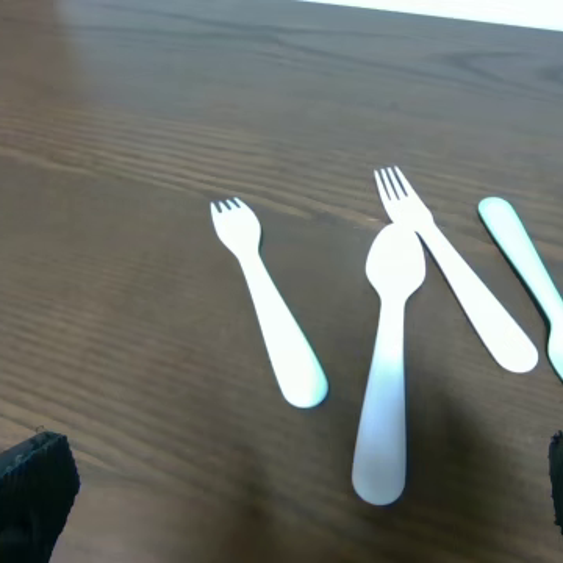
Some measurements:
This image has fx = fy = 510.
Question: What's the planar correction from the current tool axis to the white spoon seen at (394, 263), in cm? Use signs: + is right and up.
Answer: [+5.1, -4.6]

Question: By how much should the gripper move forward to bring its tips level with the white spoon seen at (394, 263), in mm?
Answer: 194

